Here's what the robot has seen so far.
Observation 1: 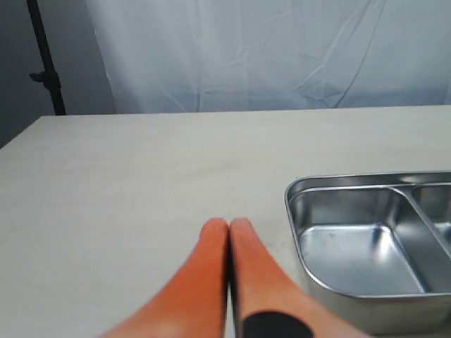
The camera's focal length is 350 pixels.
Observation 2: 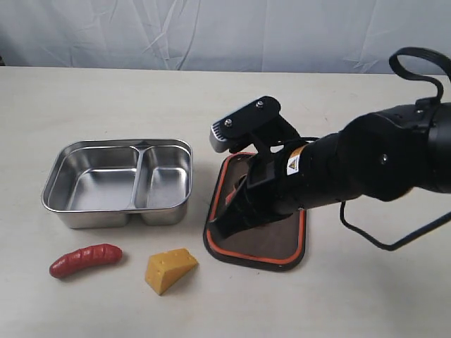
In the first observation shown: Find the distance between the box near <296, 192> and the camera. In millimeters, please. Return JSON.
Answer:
{"estimate_mm": 371}
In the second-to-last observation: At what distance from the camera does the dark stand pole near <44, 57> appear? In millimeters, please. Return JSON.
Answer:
{"estimate_mm": 688}
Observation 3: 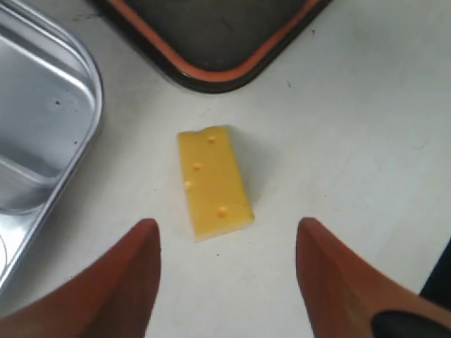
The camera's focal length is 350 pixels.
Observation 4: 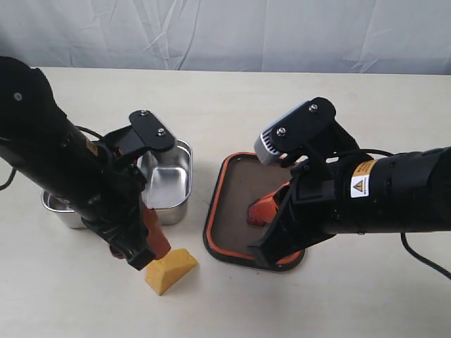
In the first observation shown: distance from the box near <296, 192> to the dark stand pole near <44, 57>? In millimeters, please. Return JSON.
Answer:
{"estimate_mm": 581}
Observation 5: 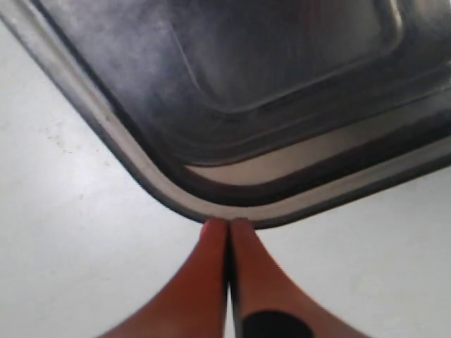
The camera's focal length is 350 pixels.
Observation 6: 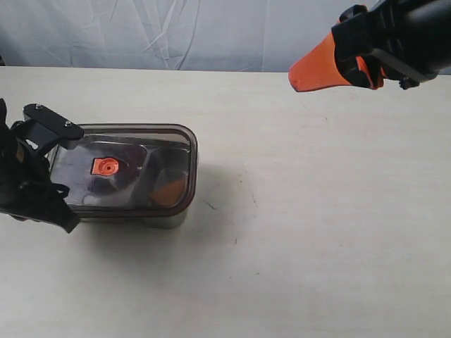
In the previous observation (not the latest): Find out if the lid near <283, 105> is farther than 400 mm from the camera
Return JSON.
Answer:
{"estimate": false}
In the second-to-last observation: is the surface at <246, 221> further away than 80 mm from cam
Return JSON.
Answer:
{"estimate": true}
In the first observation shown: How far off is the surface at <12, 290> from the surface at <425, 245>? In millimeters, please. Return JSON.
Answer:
{"estimate_mm": 390}
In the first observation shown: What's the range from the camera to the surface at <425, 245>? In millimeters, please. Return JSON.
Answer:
{"estimate_mm": 316}
